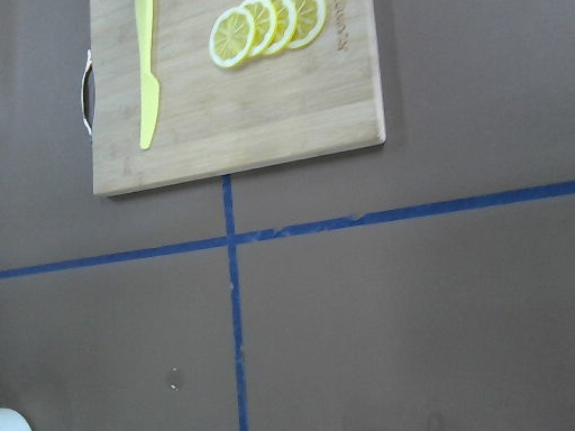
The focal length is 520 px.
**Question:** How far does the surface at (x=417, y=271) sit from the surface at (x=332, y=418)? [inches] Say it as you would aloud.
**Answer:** six inches

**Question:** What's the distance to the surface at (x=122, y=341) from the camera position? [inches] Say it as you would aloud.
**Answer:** twenty-two inches

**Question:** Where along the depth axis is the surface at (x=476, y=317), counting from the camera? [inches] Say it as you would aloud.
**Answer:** sixteen inches

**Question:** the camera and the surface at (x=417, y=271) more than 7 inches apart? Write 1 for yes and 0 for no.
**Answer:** 1

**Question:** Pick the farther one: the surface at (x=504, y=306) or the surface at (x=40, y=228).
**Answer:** the surface at (x=40, y=228)

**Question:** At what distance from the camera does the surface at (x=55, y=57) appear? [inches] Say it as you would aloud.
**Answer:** twenty-six inches

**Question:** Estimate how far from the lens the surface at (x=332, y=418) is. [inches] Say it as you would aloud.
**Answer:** eighteen inches

